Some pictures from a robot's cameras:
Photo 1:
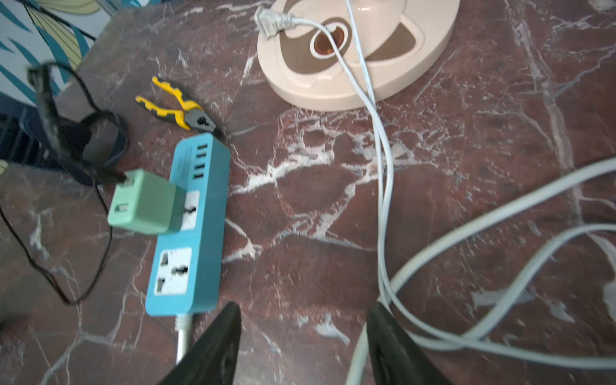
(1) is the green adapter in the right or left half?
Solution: left
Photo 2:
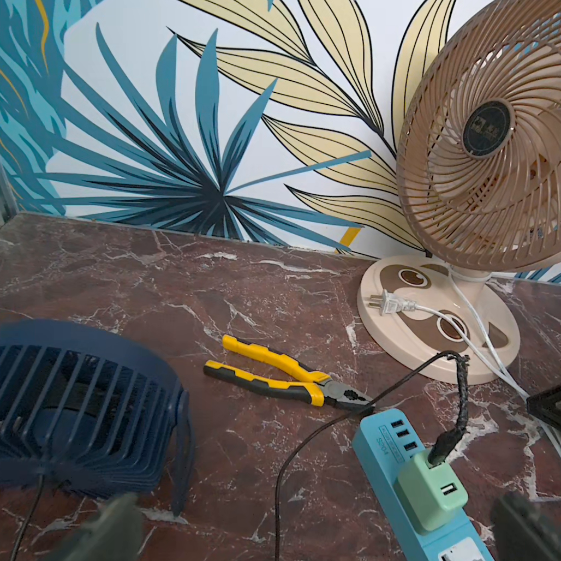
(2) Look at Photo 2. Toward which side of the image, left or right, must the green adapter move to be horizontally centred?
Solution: left
